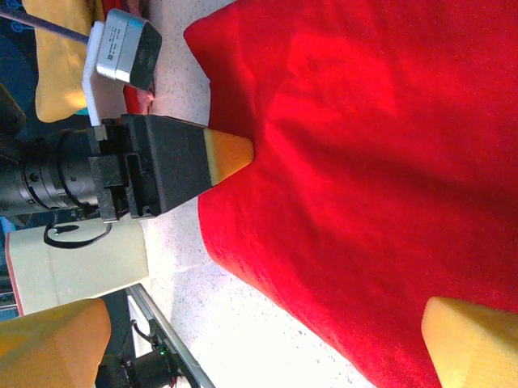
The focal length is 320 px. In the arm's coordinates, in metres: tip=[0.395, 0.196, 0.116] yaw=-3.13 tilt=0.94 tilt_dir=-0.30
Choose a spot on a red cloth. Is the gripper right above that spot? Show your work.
Red cloth: at (373, 206)
Where the gripper would land: (412, 248)
Offset right in the picture ≈ -0.021 m
Offset up in the picture ≈ 0.016 m
Picture right, in the arm's axes = (cos(yaw), sin(yaw)) = (cos(-3.13), sin(-3.13)) = (-1.000, -0.012)
Picture up, in the arm's axes = (-sin(yaw), cos(yaw)) = (0.012, -1.000)
Move = offset right * picture right + offset up * picture up = -0.021 * (-1.000, -0.012) + 0.016 * (0.012, -1.000) = (0.021, -0.016) m
Goal = tip + move = (0.395, 0.196) + (0.021, -0.016) = (0.416, 0.180) m
Length of the move = sqrt(0.021^2 + (-0.016)^2) = 0.026 m
Lined up (within 0.02 m)? 0.026 >= 0.02, so no
